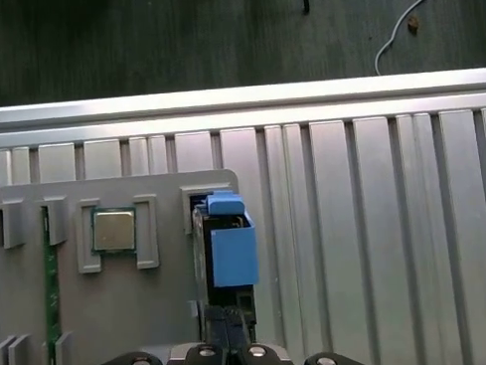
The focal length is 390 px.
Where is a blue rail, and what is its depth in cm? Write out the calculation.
Position in the image: (233, 255)
Opposite edges: (211, 240), (255, 236)
Size in pixels = sqrt((255 - 211)^2 + (240 - 236)^2) = 44 px
Real size: about 2.1 cm
Distance = focal length * real size / size in pixels = 390 * 2.1 / 44 = 18.6 cm
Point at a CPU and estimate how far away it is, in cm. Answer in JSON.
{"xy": [113, 231], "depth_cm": 31.4}
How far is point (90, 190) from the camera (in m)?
0.328
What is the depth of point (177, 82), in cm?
115.5
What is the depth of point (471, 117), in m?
0.350
